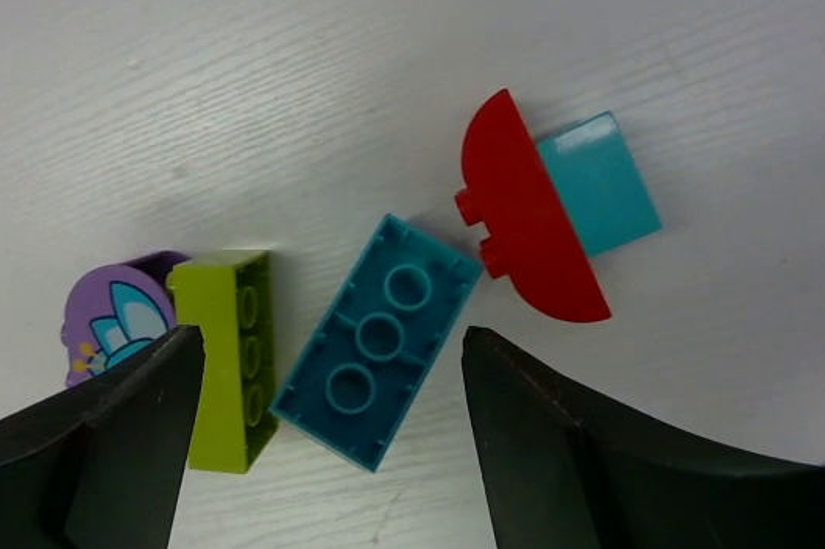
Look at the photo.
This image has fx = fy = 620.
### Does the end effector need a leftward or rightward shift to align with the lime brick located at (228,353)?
To grasp the lime brick located at (228,353), the jaws have to slide left.

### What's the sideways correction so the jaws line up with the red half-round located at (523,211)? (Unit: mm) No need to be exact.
The left/right displacement of the red half-round located at (523,211) relative to the tool tip is 48 mm to the right.

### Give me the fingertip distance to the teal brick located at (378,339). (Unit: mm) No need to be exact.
Measured from the fingertips, the teal brick located at (378,339) is 18 mm away.

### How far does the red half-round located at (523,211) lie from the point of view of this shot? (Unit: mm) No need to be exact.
The photo places the red half-round located at (523,211) at a depth of 152 mm.

